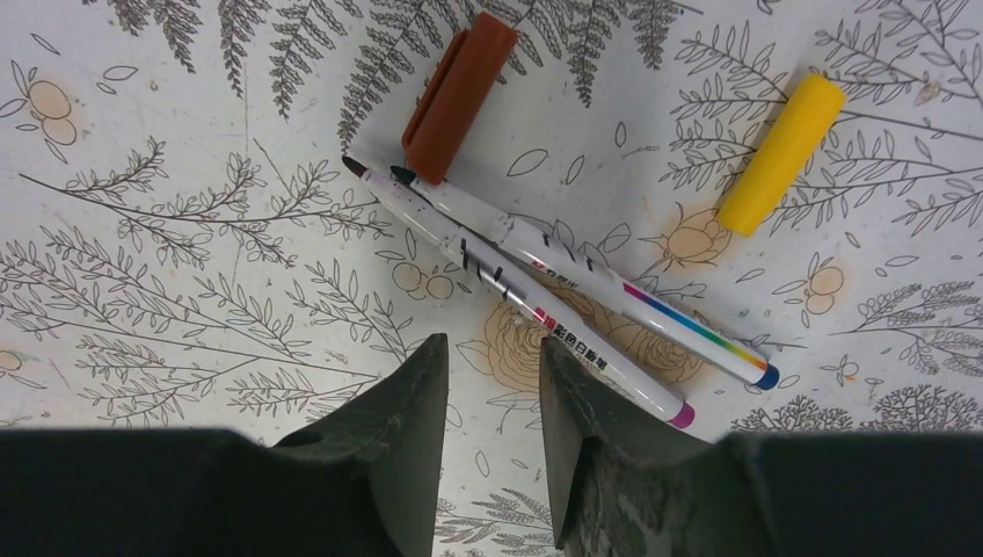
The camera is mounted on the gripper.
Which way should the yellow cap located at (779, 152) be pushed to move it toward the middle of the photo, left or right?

left

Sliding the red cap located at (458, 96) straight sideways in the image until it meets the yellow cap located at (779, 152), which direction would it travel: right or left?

right

